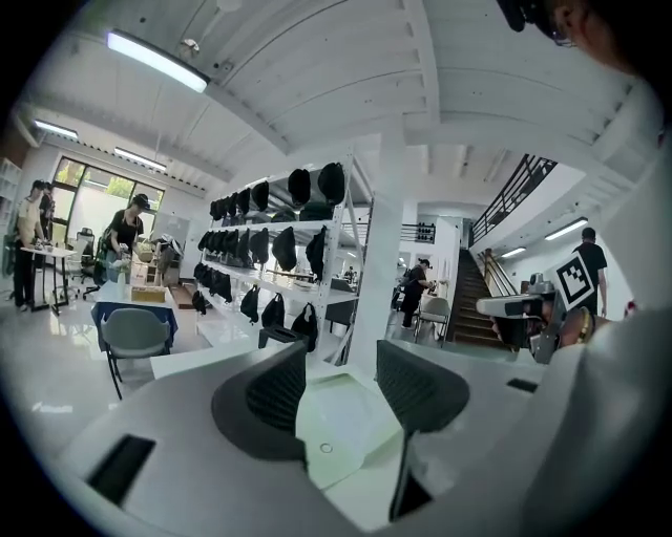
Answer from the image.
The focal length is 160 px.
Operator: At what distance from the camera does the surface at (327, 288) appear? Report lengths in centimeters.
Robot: Somewhere near 80.2 cm.
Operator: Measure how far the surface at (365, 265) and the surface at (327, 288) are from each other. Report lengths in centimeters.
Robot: It comes to 48.1 cm.
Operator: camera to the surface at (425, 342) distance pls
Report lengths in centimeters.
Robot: I'd estimate 232.2 cm.
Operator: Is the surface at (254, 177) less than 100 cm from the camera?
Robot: No
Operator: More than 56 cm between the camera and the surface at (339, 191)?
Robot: Yes
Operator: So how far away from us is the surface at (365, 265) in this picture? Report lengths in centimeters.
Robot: I'd estimate 118.5 cm.
